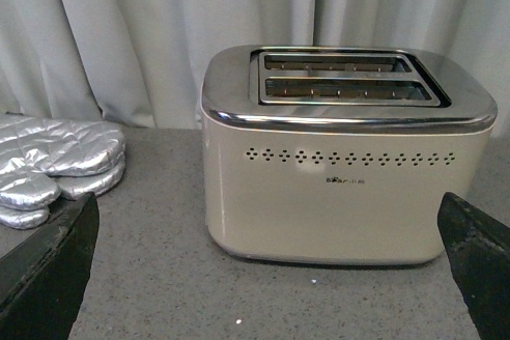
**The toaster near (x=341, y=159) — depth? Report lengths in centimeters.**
About 33.4 cm from the camera.

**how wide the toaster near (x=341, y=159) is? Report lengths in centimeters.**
Best guess: 23.1 cm.

